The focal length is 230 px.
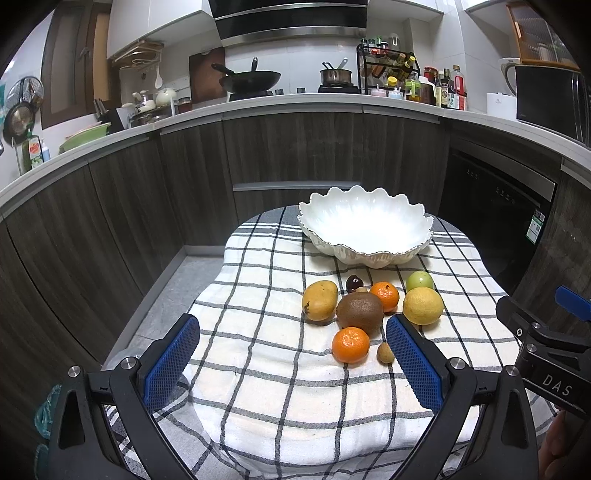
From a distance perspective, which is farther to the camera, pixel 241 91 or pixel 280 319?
pixel 241 91

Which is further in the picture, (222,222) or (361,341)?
(222,222)

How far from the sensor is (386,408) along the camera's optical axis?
0.627 feet

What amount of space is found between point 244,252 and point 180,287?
0.81 meters

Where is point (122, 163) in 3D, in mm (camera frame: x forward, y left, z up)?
(686, 704, 362)

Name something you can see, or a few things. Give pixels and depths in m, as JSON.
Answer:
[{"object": "checked cloth", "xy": [259, 369], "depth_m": 0.248}, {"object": "empty white bowl", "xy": [366, 225], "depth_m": 0.521}]

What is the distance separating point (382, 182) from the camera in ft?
3.02

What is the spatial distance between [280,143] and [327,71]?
0.48 metres

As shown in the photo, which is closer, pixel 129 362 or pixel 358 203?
pixel 129 362

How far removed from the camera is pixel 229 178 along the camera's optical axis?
98.5cm

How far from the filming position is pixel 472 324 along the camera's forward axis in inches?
10.36

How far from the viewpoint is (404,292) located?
0.34 m

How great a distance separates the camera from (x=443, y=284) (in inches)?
13.59

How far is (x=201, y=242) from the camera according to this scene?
3.995 feet

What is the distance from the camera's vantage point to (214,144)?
2.921 ft

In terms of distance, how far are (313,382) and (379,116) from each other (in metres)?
0.93

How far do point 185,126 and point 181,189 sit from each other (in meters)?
0.33

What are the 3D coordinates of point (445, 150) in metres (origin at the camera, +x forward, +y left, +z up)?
(0.757, -0.668, 0.443)
